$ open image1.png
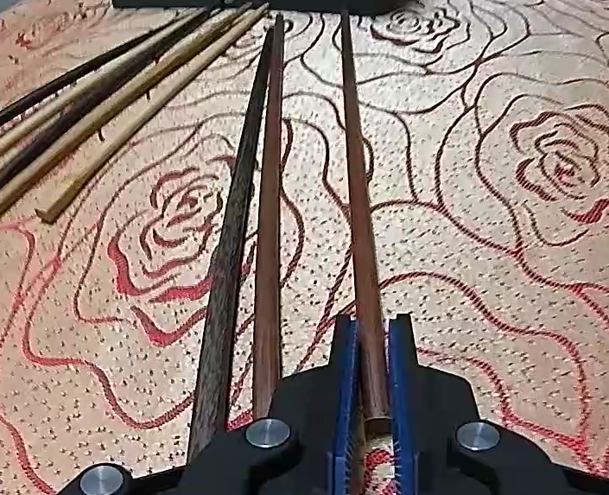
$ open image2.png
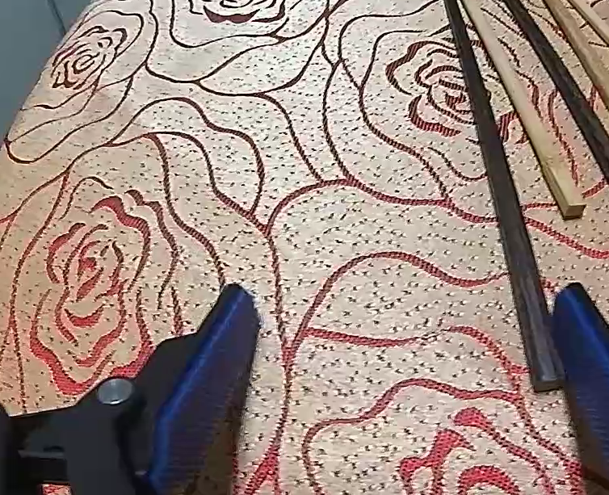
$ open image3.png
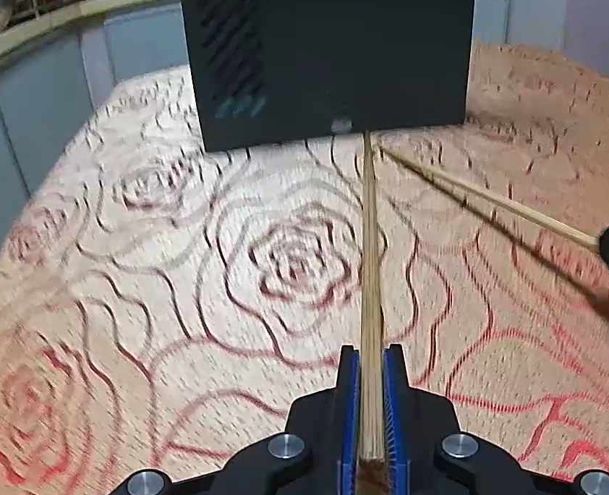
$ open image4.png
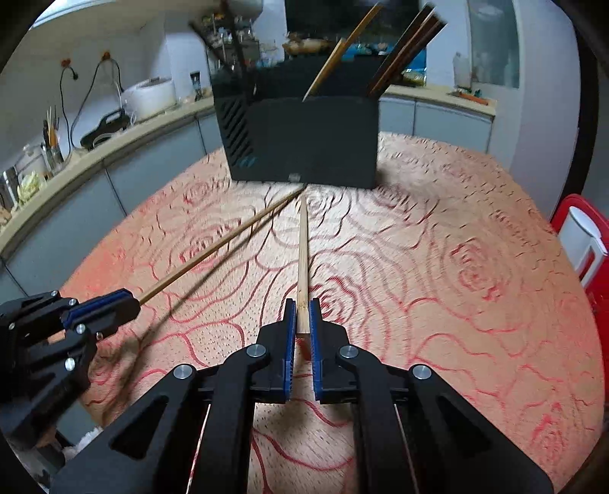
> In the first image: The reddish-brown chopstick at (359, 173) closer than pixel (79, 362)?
no
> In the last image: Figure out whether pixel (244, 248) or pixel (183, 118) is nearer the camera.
pixel (244, 248)
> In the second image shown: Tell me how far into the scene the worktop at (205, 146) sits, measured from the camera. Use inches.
6.9
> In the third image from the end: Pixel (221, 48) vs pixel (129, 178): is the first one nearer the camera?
no
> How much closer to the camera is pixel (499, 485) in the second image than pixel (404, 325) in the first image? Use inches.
1.0
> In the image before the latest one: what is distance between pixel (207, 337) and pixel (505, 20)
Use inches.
49.0
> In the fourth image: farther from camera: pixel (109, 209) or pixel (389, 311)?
pixel (109, 209)
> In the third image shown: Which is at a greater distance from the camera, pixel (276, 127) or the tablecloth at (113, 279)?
pixel (276, 127)
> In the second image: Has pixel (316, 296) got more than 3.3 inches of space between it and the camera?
yes
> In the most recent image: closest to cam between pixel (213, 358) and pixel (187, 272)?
pixel (213, 358)
